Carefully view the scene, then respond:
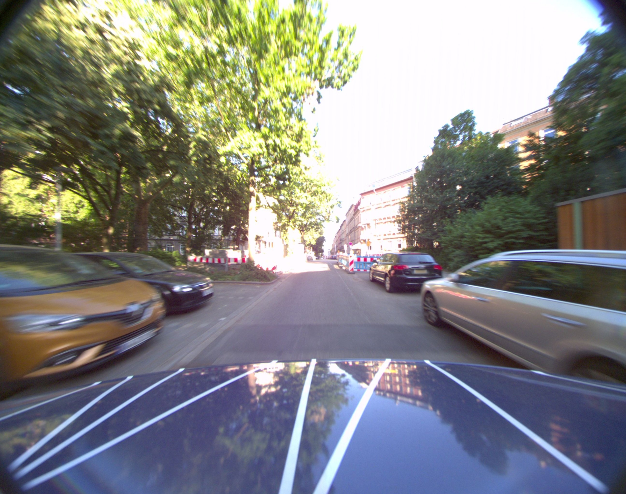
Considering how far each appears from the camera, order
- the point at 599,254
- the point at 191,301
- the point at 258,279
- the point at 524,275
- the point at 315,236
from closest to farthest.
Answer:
1. the point at 524,275
2. the point at 191,301
3. the point at 599,254
4. the point at 258,279
5. the point at 315,236

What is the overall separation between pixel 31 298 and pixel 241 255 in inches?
504

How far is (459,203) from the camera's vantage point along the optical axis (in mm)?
16267

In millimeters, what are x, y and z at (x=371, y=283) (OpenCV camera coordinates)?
(2612, 1530, 10020)

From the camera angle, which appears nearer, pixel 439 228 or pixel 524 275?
pixel 524 275

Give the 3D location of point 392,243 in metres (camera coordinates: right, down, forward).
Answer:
(15.80, -1.10, 44.47)

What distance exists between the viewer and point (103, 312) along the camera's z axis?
2.81m

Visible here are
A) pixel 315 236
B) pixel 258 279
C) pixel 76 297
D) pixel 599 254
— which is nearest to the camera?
pixel 76 297

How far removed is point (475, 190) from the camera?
14.2m

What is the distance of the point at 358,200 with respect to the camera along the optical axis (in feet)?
203

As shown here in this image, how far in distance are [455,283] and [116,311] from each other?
4.97m

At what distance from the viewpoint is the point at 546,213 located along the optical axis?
913 cm

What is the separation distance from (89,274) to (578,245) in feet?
40.4

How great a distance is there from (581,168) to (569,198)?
1.76 meters

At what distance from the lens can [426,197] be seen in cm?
1596

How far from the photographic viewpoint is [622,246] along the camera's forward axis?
19.1ft

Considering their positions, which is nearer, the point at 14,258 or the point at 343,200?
the point at 14,258

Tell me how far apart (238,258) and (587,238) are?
15.2 meters

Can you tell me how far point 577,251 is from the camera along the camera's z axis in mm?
6766

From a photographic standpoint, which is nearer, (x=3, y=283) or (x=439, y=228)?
(x=3, y=283)

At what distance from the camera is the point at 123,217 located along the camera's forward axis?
706 inches

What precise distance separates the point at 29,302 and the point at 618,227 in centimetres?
1203

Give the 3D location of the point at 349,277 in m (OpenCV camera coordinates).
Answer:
(1.99, 1.58, 12.48)
